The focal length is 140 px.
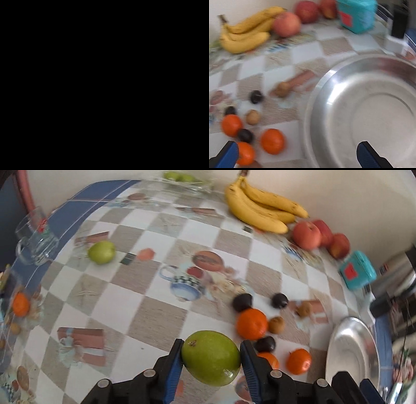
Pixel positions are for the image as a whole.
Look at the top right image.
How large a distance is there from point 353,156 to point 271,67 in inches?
9.23

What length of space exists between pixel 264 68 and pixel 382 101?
0.802 feet

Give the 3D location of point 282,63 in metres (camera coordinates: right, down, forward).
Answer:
(-0.063, -0.045, 0.294)

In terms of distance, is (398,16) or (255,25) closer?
(398,16)

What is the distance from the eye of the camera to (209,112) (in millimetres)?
253

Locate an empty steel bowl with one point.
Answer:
(379, 127)

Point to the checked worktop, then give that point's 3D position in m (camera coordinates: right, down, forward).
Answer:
[279, 73], at (-0.066, -0.022, 0.277)

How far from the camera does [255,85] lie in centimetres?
27.0

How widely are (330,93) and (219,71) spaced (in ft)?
1.050

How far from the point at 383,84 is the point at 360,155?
0.534 ft

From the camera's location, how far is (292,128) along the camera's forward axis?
0.202 m

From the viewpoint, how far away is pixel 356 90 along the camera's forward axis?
222mm

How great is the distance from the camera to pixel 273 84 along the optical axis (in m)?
0.263

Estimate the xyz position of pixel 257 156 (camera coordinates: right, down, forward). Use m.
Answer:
(-0.083, 0.110, 0.181)

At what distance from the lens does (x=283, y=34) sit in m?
0.340

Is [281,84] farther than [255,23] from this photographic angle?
No

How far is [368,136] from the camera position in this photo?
0.577 feet

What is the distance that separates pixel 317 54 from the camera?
292mm

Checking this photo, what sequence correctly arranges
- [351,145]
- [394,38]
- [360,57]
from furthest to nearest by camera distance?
1. [394,38]
2. [360,57]
3. [351,145]
